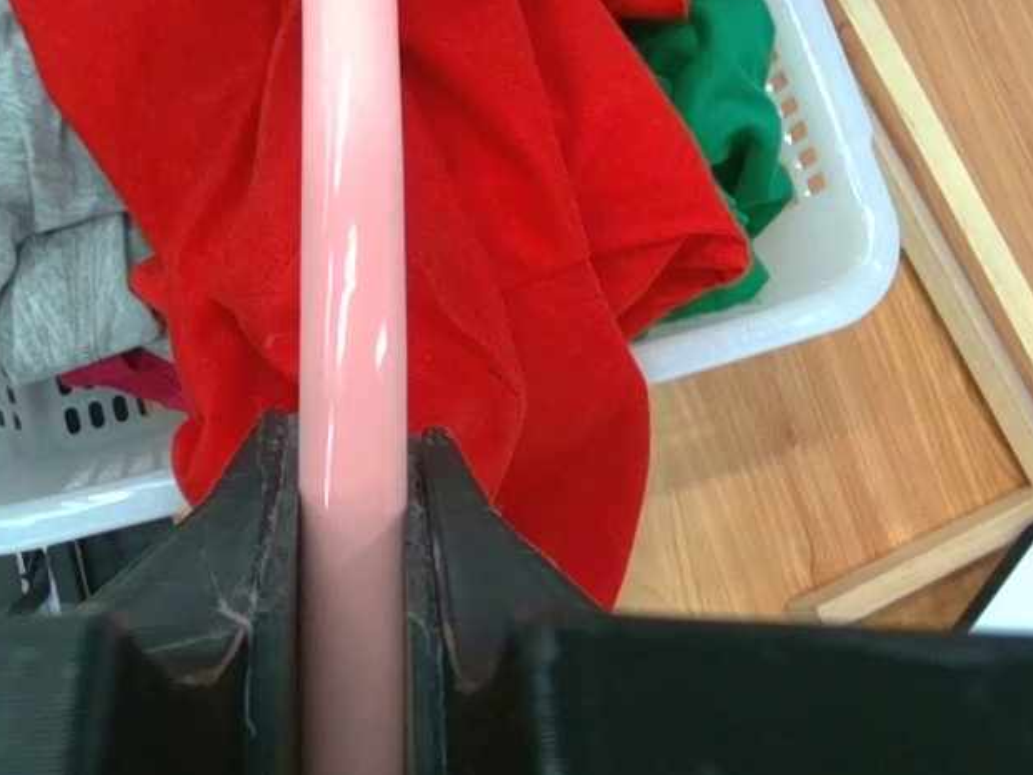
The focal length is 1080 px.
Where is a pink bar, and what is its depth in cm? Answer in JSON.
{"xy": [355, 425], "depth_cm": 11.0}
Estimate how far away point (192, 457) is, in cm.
30.0
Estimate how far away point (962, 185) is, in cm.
45.3
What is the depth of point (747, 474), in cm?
45.3
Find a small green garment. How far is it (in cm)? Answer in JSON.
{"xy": [710, 50], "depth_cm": 37.1}
